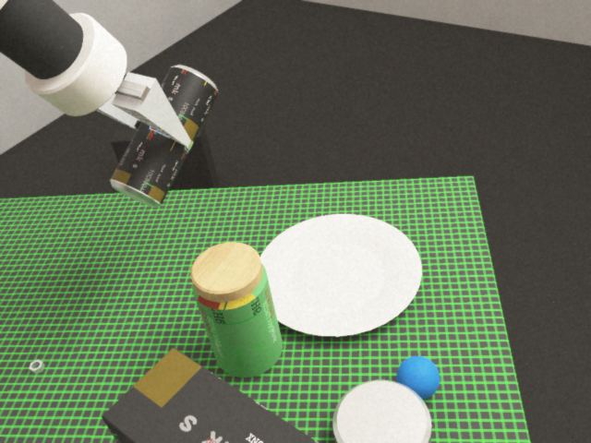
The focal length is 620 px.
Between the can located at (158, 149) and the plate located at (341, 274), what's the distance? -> Roughly 25.8 centimetres.
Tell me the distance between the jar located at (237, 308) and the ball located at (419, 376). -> Roughly 17.5 centimetres.
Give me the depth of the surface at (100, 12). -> Roughly 299.9 centimetres.
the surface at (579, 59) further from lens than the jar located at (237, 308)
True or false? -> True.
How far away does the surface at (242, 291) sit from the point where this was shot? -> Roughly 54.7 centimetres.
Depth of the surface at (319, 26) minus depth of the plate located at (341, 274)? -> Roughly 267.0 centimetres.
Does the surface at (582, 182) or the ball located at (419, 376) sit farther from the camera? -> The surface at (582, 182).
